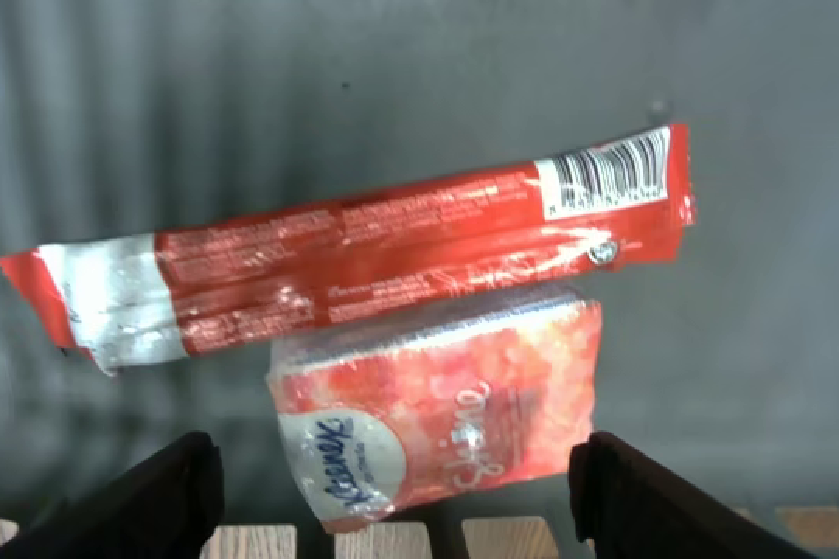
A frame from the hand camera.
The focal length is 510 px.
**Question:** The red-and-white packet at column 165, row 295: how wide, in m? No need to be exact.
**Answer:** Close to 0.03 meters.

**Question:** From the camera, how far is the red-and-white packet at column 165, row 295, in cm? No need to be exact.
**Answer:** That's 11 centimeters.

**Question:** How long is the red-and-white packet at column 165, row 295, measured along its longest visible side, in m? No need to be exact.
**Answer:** 0.15 meters, roughly.

